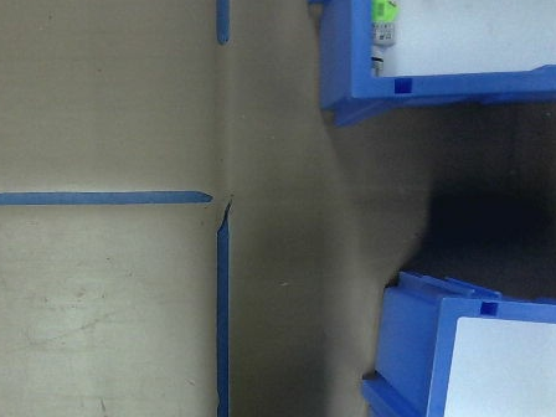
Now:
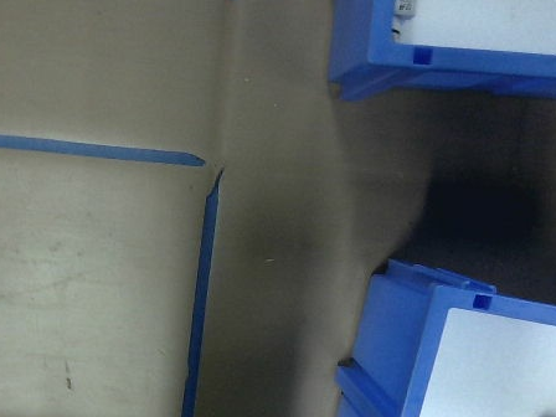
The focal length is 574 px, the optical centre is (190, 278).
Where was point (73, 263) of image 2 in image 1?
[99, 306]
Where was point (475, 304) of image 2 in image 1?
[483, 311]
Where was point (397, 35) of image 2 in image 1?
[381, 63]
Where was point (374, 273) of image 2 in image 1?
[386, 287]
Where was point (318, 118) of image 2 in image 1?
[316, 145]
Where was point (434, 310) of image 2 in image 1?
[444, 321]
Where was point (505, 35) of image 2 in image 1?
[486, 48]
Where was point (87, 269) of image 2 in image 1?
[112, 311]
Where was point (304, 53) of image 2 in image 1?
[296, 87]
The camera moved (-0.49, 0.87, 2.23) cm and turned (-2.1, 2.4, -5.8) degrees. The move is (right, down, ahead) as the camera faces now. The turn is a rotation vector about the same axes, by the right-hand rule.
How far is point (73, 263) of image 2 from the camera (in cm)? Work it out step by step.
Same point in image 1: (99, 306)
Lens distortion: small
Without the rotation = (99, 306) rotated by (2.1, -2.4, 5.8) degrees = (73, 274)
Disparity in y = 274 - 263 = 11 px
Pixels from centre = 274 - 278 = -4 px
Depth = (focal length * move down - pixels from centre * move ahead) / disparity = (574 * 0.87 - (-4) * 2.23) / 11 = (499.38 - (-8.92)) / 11 = 508.3 / 11 = 46.2 cm
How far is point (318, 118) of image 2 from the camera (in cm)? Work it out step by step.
Same point in image 1: (316, 145)
Lens distortion: small
Without the rotation = (316, 145) rotated by (2.1, -2.4, 5.8) degrees = (306, 136)
Disparity in y = 136 - 118 = 18 px
Pixels from centre = 136 - 278 = -142 px
Depth = (focal length * move down - pixels from centre * move ahead) / disparity = (574 * 0.87 - (-142) * 2.23) / 18 = (499.38 - (-316.66)) / 18 = 816.04 / 18 = 45.3 cm
